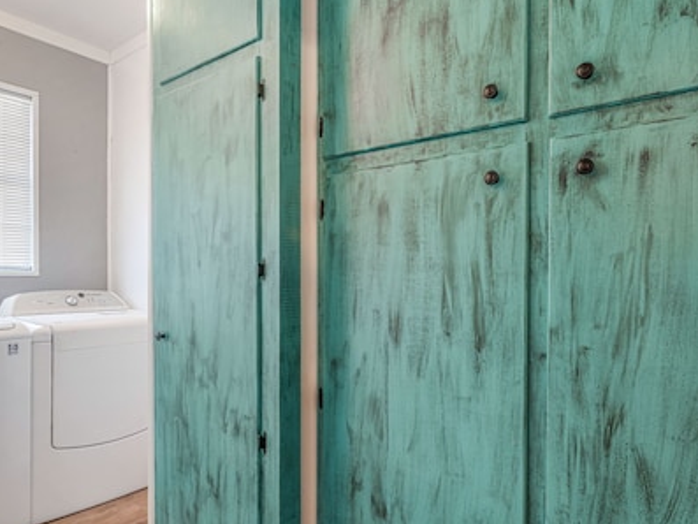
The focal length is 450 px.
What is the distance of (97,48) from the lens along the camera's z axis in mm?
2983

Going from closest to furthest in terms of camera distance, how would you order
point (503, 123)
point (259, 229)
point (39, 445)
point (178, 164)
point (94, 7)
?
point (503, 123), point (259, 229), point (178, 164), point (39, 445), point (94, 7)

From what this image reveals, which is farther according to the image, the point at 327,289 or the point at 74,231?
the point at 74,231

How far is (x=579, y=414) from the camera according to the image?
91 cm

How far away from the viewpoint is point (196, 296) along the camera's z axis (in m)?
1.45

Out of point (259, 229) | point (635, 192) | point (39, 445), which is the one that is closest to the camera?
point (635, 192)

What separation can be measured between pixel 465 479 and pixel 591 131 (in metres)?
0.80

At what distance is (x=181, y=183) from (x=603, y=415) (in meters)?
1.35

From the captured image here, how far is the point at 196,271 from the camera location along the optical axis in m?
1.45

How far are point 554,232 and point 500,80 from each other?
0.36m

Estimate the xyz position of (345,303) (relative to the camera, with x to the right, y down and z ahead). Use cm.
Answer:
(-1, 12, 128)

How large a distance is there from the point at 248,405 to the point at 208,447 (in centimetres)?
26

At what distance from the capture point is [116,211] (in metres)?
3.03

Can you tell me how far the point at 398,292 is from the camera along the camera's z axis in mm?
1172

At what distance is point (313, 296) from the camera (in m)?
1.33

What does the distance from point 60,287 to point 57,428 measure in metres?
1.09

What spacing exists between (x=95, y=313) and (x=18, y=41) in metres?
1.71

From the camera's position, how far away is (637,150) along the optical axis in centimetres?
85

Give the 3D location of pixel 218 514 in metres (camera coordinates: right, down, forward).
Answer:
(-0.41, 0.79, 1.37)

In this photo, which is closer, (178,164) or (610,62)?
(610,62)

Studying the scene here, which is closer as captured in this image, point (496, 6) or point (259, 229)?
point (496, 6)

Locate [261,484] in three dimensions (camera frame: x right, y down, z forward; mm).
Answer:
(-256, 640, 1266)

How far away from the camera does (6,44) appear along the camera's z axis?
8.50 ft
